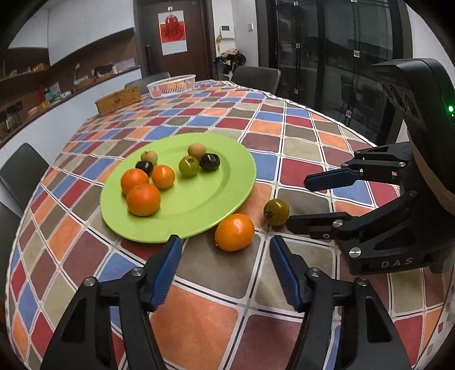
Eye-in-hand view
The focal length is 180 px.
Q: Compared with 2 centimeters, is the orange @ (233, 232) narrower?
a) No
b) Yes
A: a) No
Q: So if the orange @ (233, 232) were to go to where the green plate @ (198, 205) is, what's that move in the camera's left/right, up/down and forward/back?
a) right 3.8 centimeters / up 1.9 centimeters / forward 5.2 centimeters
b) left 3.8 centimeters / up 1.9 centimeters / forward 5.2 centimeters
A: b) left 3.8 centimeters / up 1.9 centimeters / forward 5.2 centimeters
